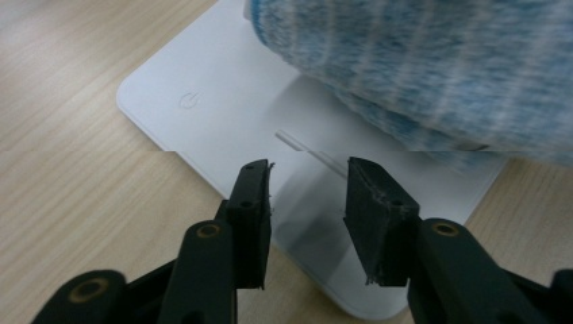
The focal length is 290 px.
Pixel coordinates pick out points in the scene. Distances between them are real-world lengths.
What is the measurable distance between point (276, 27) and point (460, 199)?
0.282 feet

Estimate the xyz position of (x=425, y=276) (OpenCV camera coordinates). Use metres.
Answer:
(0.029, 0.024, 0.062)

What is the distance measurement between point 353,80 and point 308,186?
0.134ft

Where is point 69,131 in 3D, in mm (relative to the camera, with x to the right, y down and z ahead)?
(-123, -17, 165)

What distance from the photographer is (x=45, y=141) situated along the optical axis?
0.536 ft

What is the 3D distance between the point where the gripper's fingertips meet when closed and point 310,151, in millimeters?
12

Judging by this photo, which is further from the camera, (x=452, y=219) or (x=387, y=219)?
(x=452, y=219)

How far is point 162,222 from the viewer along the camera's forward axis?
0.133 m

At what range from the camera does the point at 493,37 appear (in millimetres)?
78

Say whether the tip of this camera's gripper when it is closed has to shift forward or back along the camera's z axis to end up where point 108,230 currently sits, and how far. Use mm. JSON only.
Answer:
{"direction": "forward", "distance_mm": 21}

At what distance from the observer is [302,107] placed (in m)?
0.128

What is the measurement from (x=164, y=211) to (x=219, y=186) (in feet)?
0.117

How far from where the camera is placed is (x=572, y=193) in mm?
122

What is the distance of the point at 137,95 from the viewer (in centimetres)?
16.3

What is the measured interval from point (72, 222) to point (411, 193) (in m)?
0.151

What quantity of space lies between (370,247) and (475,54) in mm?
62

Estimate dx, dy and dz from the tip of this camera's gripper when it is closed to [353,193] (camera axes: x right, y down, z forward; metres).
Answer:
(0.011, 0.002, -0.023)

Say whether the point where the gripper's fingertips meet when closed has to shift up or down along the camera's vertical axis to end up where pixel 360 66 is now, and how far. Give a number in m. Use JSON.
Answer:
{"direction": "up", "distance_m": 0.036}

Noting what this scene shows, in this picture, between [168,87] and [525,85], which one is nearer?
[525,85]

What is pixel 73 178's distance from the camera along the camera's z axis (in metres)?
0.149

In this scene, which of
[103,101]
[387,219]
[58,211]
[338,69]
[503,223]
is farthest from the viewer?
[103,101]

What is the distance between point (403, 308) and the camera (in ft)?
0.303

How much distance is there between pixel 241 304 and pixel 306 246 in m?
0.039

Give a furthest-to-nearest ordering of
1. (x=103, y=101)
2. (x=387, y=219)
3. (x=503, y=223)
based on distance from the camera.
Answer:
(x=103, y=101), (x=503, y=223), (x=387, y=219)

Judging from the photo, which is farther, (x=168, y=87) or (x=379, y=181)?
(x=168, y=87)

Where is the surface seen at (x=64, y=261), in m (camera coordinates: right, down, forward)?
(-0.099, 0.044, 0.129)

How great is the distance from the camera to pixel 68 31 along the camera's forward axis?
20.9 centimetres
